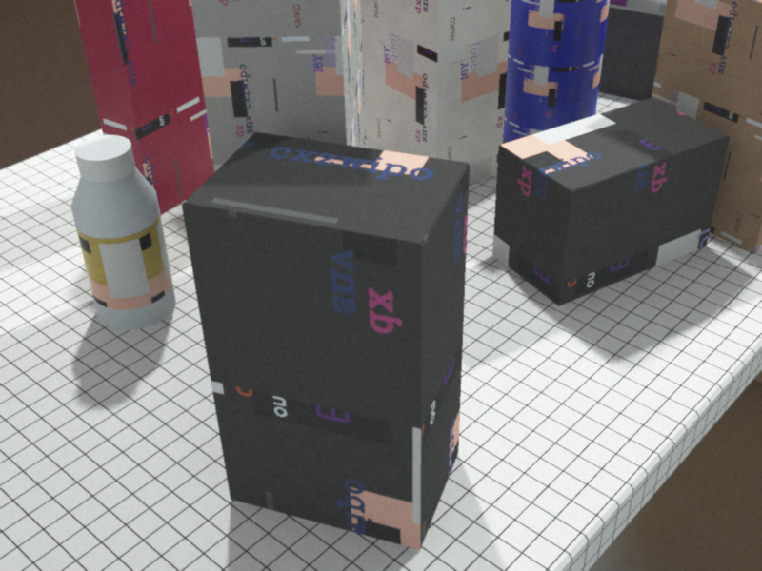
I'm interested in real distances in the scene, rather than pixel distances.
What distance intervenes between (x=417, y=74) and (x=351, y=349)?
317 millimetres

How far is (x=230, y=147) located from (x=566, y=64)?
0.33 metres

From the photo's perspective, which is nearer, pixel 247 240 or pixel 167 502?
pixel 247 240

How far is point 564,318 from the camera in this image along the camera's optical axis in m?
0.56

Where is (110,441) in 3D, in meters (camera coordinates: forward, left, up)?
(0.482, 0.138, -0.080)

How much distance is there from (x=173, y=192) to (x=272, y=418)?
30.6 cm

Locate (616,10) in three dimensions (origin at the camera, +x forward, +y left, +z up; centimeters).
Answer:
(77.1, -19.3, 22.4)

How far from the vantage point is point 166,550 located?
425mm

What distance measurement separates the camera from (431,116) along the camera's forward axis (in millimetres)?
638

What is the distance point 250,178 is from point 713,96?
1.139 feet

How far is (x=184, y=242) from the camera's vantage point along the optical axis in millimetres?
634

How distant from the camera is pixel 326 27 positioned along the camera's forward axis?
39.0cm

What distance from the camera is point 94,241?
0.52 m

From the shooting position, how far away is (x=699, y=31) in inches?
22.78

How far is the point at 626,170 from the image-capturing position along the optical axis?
537 millimetres

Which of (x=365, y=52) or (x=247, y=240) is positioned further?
(x=365, y=52)

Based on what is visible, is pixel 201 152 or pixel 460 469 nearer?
pixel 460 469
